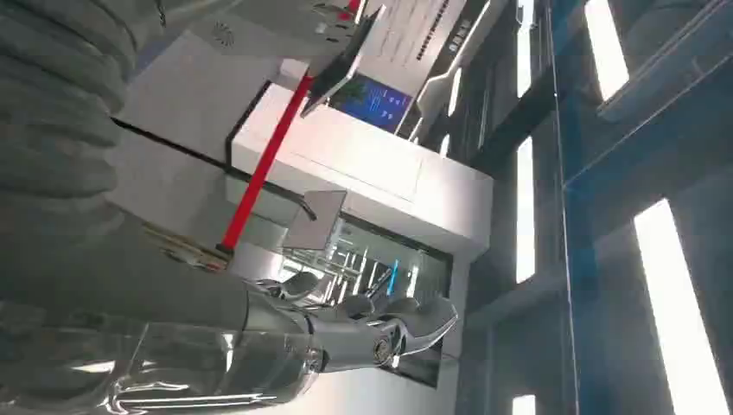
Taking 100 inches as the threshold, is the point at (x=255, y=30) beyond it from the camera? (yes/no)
No.
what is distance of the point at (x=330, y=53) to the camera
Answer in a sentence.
The depth of the point at (x=330, y=53) is 1.410 meters.
